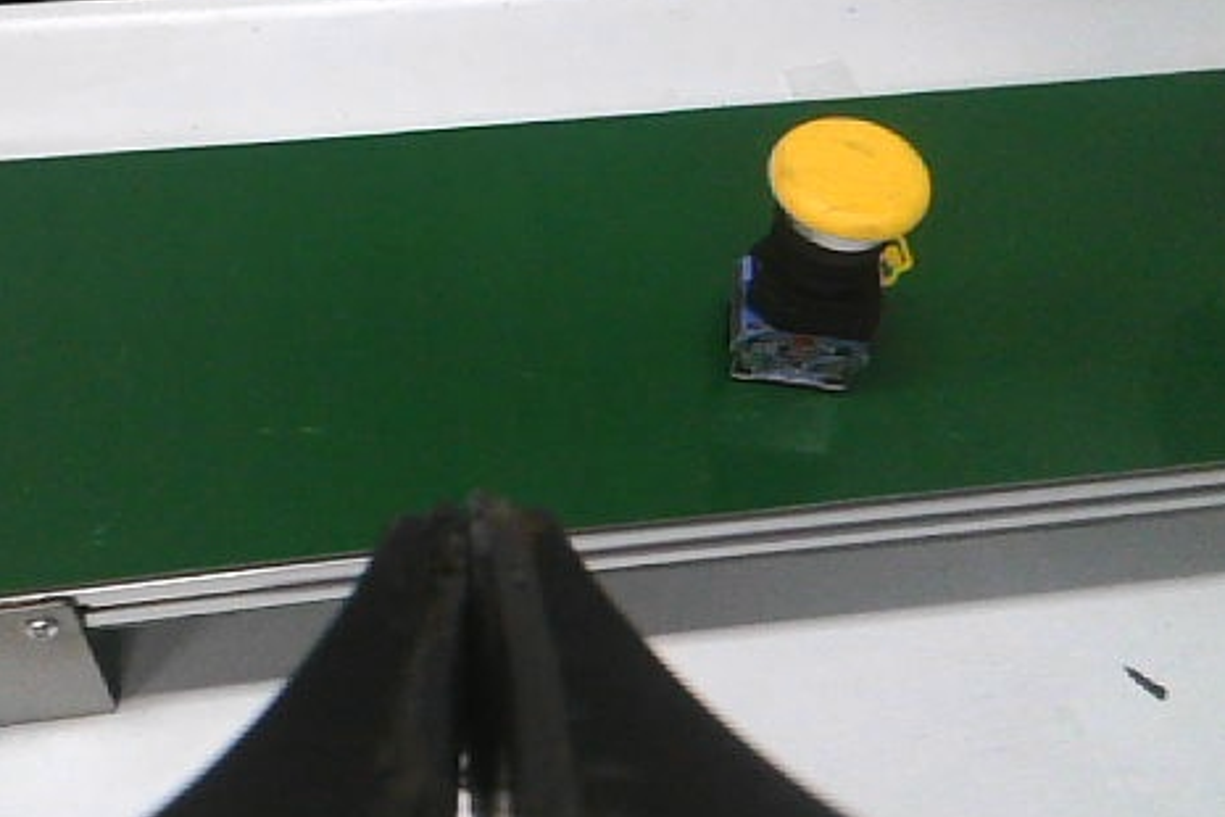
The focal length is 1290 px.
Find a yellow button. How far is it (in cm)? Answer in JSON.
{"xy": [846, 177], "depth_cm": 31.1}
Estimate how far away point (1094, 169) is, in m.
0.41
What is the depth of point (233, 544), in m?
0.32
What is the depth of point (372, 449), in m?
0.34
